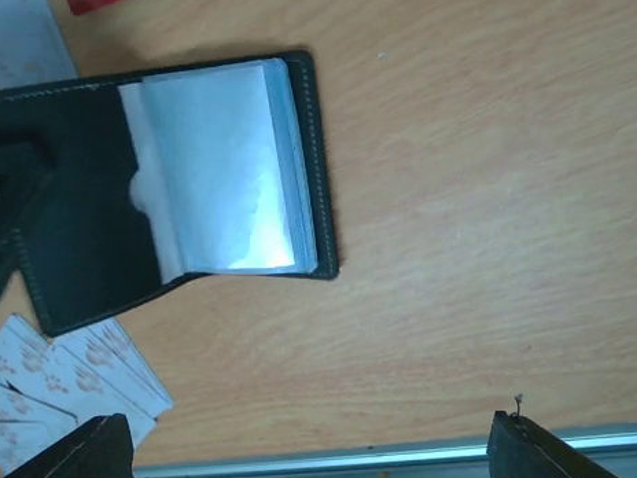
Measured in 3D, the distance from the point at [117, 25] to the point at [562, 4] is 18 centimeters.
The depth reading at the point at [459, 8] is 20 centimeters.
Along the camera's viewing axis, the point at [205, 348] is 32 centimeters out.
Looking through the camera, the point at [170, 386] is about 34 centimeters away.
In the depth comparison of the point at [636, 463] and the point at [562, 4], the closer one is the point at [562, 4].
